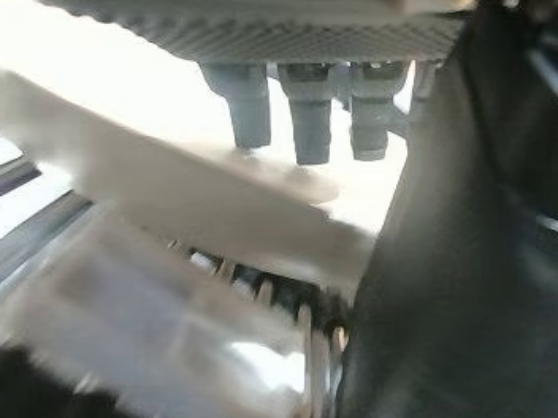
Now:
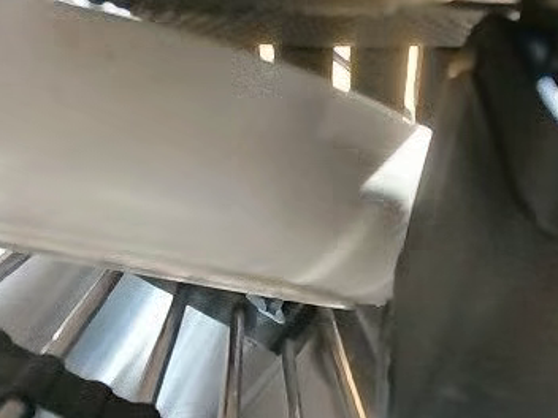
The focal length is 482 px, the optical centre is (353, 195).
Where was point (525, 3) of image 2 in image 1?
on the gripper
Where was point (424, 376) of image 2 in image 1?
on the gripper
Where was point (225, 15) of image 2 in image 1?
on the gripper
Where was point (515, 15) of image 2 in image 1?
on the gripper
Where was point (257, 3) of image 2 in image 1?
on the gripper
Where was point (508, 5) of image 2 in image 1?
on the gripper
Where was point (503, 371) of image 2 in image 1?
on the gripper
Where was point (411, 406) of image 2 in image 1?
on the gripper
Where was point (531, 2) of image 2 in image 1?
on the gripper
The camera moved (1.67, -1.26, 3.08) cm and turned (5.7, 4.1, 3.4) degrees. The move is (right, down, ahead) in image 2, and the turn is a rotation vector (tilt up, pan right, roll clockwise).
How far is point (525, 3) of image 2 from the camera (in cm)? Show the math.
Same point in image 1: it moves with the camera, so can't triangulate
Depth by eye ≈ 5.2 cm
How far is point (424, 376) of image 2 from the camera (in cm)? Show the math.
Same point in image 1: it moves with the camera, so can't triangulate
Depth by eye ≈ 6.5 cm
